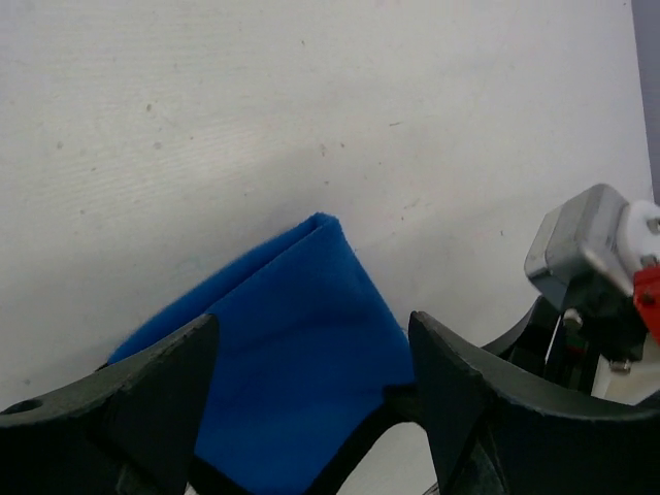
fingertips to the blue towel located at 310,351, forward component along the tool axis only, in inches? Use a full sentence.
The along-axis distance from the fingertips to the blue towel located at 310,351 works out to 1.2 inches.
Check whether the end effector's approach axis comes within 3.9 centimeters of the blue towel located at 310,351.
no
